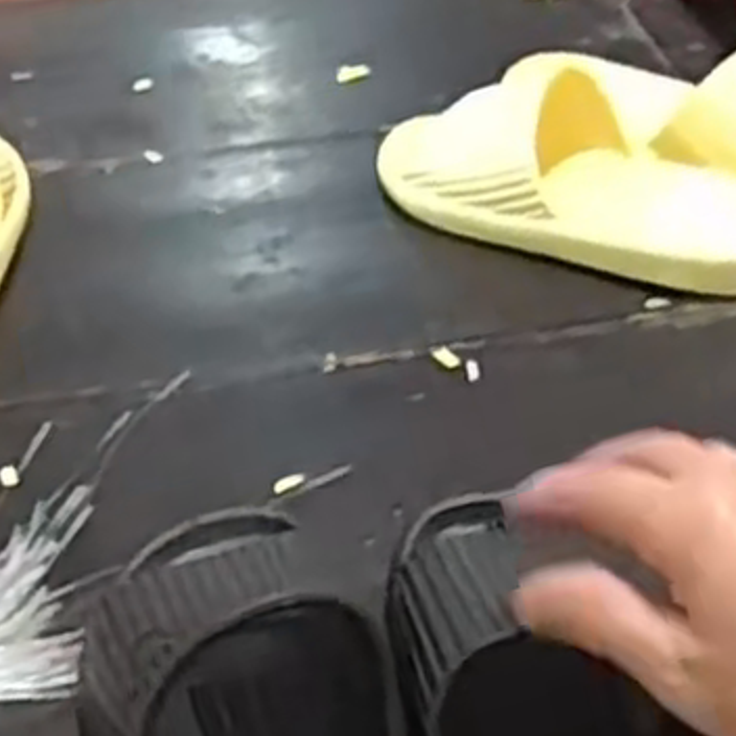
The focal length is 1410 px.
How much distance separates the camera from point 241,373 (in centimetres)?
70.0

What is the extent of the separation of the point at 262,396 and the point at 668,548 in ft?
1.114

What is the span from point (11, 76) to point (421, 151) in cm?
36.8

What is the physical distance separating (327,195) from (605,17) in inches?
13.01

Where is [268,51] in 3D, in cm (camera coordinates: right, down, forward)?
(-7.3, -22.6, 104.9)

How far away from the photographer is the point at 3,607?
1.811ft

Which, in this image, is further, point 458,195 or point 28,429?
point 458,195

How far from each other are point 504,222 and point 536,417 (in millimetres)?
152

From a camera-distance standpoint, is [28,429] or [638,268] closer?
[28,429]

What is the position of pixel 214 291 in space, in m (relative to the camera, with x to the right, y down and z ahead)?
(-0.083, -0.041, 0.768)

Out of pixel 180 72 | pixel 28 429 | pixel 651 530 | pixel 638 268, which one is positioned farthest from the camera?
pixel 180 72

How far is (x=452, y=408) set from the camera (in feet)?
2.171

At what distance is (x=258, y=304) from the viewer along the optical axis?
753 millimetres

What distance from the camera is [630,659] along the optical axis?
372 millimetres

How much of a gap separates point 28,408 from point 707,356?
0.327 metres

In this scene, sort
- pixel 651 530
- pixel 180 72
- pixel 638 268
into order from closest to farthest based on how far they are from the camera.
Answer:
pixel 651 530, pixel 638 268, pixel 180 72

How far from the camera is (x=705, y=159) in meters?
0.788

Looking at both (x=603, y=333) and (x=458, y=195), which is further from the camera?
(x=458, y=195)

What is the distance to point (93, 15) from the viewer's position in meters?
1.131

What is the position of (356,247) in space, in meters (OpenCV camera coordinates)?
(-0.007, -0.065, 0.795)

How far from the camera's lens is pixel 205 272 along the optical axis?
2.571 feet

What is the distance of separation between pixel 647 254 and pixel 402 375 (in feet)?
0.458

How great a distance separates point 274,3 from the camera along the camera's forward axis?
112.3 centimetres
